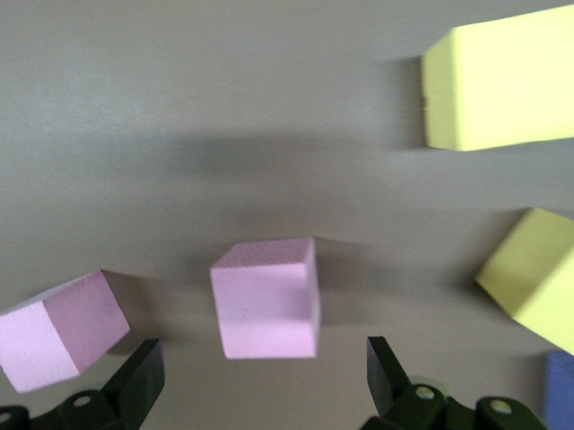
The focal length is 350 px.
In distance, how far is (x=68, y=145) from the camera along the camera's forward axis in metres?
0.272

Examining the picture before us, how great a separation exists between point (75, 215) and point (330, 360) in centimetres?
24.2

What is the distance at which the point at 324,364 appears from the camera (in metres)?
0.284

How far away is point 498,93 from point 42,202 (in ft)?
1.098

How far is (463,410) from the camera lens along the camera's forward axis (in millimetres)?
103

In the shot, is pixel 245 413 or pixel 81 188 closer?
pixel 81 188

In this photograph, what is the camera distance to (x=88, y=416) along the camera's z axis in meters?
0.096

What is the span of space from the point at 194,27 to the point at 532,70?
206mm

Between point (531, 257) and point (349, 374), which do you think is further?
point (349, 374)

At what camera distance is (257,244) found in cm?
26.1

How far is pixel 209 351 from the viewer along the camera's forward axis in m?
0.298

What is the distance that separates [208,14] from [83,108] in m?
0.120

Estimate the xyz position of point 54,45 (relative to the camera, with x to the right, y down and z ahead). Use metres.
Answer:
(-0.175, -0.127, 0.255)

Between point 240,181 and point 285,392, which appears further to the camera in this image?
point 285,392

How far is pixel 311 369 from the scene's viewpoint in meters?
0.287

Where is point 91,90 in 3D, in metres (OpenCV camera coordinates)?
(-0.149, -0.095, 0.259)

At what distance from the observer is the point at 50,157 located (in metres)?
0.277

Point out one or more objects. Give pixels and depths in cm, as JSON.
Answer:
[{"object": "pink block", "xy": [266, 297], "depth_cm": 20.8}]
